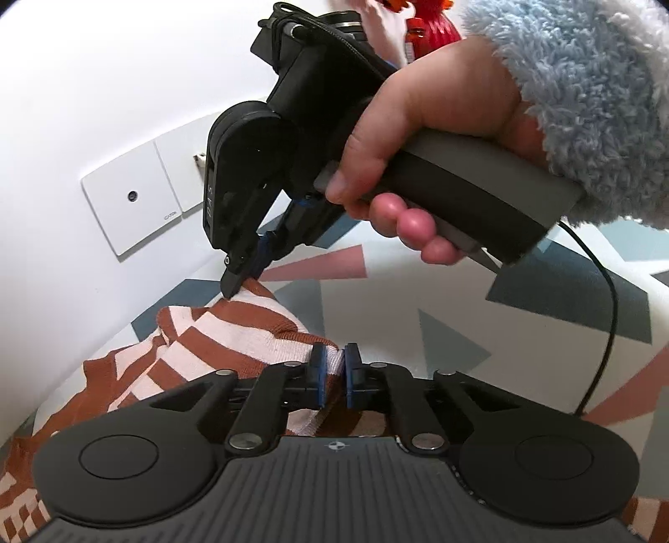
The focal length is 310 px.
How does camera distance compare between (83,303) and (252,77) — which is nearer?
(83,303)

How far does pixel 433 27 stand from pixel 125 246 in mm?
733

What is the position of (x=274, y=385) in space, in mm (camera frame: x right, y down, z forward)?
(-17, 32, 87)

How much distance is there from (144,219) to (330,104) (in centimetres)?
28.1

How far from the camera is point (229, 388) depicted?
0.085 metres

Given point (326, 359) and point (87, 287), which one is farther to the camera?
point (87, 287)

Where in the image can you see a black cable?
(614, 300)

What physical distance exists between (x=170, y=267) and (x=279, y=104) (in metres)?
0.288

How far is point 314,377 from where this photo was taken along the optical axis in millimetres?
100

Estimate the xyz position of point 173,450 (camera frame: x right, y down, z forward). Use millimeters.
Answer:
(-34, 37, 52)

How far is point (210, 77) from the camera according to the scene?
328 millimetres

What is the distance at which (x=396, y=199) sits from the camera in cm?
13.1

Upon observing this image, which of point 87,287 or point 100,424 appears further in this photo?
point 87,287

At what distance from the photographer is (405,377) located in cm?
9.2

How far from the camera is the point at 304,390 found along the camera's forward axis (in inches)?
3.69

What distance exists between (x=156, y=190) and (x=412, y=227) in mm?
315

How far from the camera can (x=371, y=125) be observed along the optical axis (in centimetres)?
11.4

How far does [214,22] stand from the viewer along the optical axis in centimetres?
30.4

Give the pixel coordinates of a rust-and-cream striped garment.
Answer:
[234,333]
